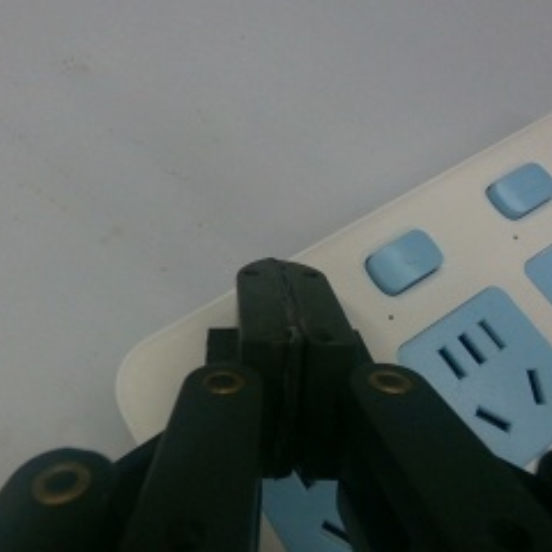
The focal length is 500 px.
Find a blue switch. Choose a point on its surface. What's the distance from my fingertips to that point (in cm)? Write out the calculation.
Where the fingertips would meet: at (271, 304), depth ≈ 11.2 cm
Blue switch: at (405, 258), depth ≈ 12.0 cm
Ahead = object depth - fingertip depth = 12.0 - 11.2 = 0.8 cm
Right of the fingertips ≈ 3.3 cm
Down from the fingertips ≈ -1.1 cm
Total distance = √(ahead² + right² + down²) = √(0.8² + 3.3² + (-1.1)²) = 3.6 cm
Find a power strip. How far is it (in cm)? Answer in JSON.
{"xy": [484, 311], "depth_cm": 11.7}
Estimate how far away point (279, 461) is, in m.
0.08
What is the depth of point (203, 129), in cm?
17.0
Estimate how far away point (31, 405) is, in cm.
13.0
